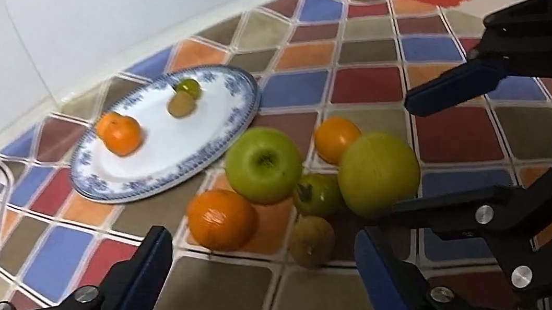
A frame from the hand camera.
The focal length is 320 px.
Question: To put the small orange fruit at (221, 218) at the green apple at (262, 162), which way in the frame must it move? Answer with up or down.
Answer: up

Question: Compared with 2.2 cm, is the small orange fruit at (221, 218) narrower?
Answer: No.

